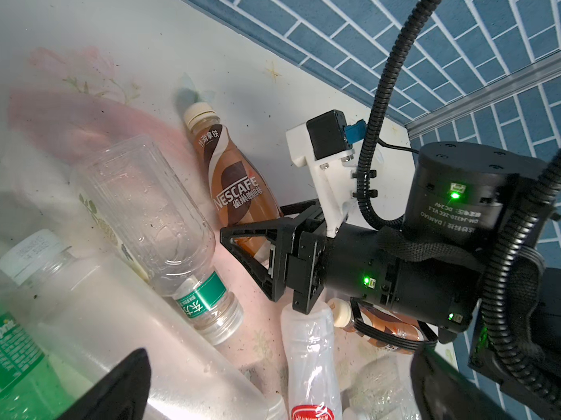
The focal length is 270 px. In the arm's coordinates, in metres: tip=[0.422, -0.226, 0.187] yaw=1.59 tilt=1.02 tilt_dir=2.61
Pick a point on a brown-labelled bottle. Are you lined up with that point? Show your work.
Brown-labelled bottle: pixel (240, 193)
Spot straight below the gripper: (153, 334)
Error right in the image: about 0.055 m
Error up in the image: about 0.109 m
Image right, in the arm's axes = (cos(yaw), sin(yaw)) = (cos(1.59), sin(1.59)) = (-0.019, 1.000)
Image up, in the arm's axes = (-sin(yaw), cos(yaw)) = (-1.000, -0.019)
Move = error right * image right + error up * image up = 0.055 * (-0.019, 1.000) + 0.109 * (-1.000, -0.019) = (-0.110, 0.053) m
Target = tip + move = (0.422, -0.226) + (-0.110, 0.053) = (0.312, -0.173) m
Length of the move = sqrt((-0.110)^2 + 0.053^2) = 0.122 m
Lined up (within 0.02 m)? 0.122 >= 0.02, so no
